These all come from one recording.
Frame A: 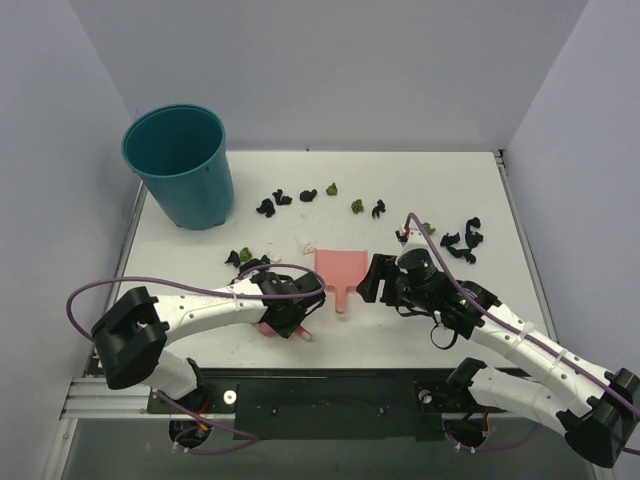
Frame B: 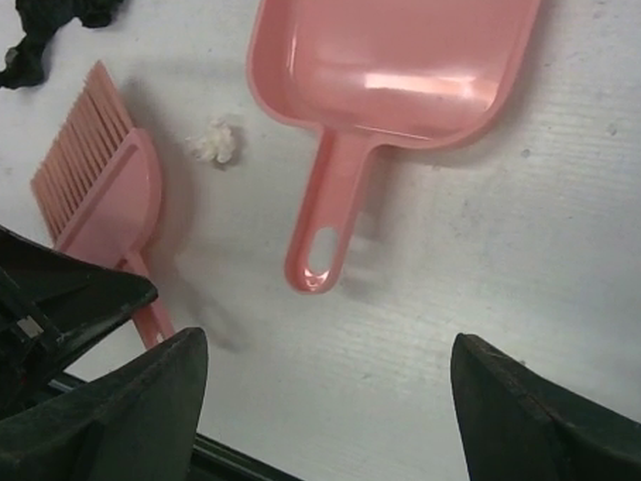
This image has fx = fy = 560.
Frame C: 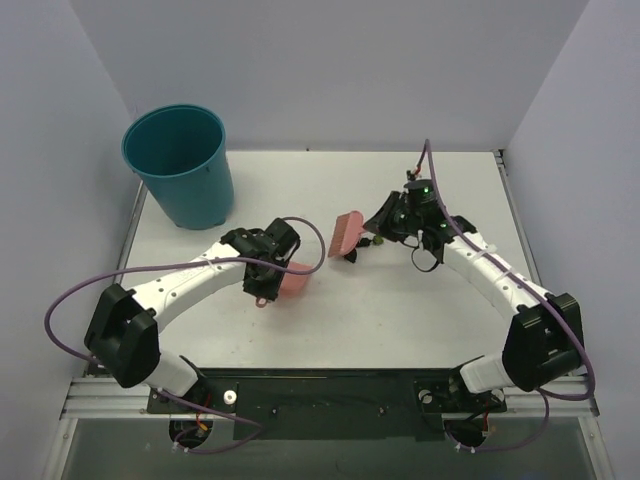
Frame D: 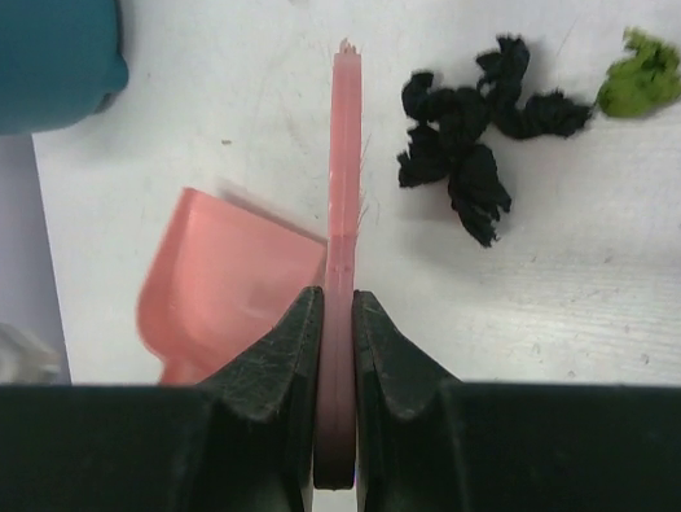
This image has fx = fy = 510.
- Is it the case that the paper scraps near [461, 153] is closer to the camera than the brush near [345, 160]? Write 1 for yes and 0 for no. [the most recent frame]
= 0
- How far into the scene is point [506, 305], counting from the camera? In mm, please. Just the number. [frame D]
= 287
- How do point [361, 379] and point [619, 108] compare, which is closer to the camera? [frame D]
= point [361, 379]
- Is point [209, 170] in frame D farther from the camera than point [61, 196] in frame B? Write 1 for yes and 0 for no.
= 1
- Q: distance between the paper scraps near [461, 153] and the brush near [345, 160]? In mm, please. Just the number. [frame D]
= 139
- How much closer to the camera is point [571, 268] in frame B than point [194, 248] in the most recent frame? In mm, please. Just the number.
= 165
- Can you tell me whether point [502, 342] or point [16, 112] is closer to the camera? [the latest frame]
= point [502, 342]
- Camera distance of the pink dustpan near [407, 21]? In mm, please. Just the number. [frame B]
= 285
